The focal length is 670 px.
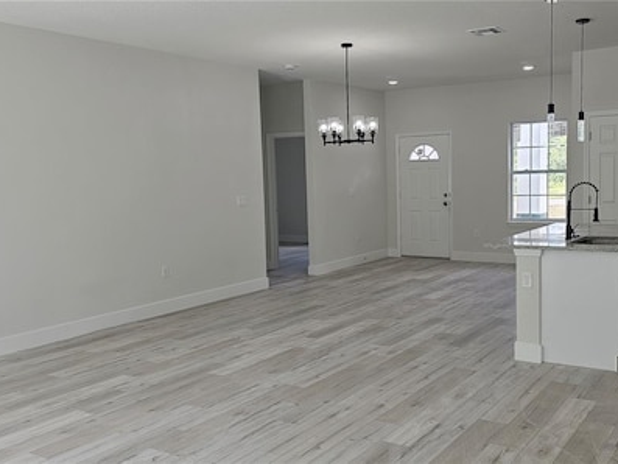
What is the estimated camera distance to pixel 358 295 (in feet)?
23.7

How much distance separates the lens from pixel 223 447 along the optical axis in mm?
3297

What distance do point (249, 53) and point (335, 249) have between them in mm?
3360

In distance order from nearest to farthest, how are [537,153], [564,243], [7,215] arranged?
[564,243]
[7,215]
[537,153]

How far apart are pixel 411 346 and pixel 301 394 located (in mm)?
1298

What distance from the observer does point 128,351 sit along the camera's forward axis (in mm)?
5245

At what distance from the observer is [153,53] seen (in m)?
6.46

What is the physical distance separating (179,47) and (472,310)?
3678mm

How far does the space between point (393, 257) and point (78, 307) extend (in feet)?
18.0

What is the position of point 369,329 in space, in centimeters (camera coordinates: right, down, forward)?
(51, 82, 562)

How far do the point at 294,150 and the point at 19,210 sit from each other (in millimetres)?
8313

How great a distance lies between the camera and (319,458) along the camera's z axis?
3.10m

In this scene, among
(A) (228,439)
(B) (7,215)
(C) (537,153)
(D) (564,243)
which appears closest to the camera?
(A) (228,439)

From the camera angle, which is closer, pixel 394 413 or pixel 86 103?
pixel 394 413

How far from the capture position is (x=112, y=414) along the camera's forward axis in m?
3.83

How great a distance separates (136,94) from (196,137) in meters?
0.83

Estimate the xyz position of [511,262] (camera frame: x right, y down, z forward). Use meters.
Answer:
(2.82, 0.42, 9.17)

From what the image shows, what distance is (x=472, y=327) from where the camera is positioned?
5.53 metres

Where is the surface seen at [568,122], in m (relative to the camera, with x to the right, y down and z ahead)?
(3.20, -1.35, 8.05)

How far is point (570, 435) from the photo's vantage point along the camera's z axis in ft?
10.6

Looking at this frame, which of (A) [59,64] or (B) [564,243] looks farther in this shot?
(A) [59,64]

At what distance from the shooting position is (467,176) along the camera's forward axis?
375 inches

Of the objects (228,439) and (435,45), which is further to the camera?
(435,45)
